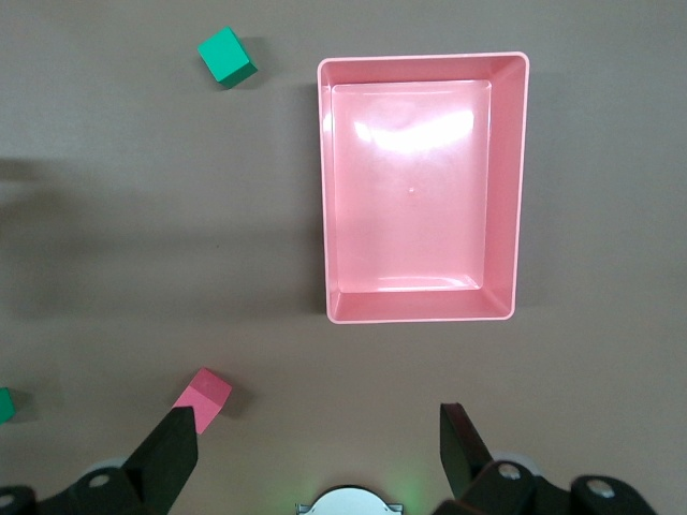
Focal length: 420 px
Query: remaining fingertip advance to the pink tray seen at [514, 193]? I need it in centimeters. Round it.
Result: 36 centimeters.
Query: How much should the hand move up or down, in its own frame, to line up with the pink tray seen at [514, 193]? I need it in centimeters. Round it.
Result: 10 centimeters up.
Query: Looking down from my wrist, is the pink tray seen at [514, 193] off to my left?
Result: Nope.
